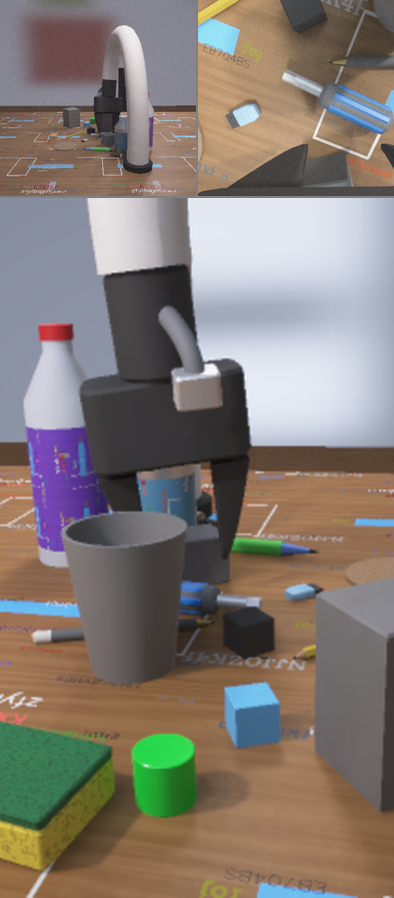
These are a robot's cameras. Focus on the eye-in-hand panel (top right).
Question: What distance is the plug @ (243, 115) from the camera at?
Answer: 6.9 in

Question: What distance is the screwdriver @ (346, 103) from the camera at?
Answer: 5.4 in

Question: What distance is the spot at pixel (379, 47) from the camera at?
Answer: 5.7 in

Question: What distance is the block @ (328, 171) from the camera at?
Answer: 5.8 in

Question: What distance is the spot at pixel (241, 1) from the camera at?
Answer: 6.4 in

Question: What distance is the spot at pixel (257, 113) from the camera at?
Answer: 6.8 in

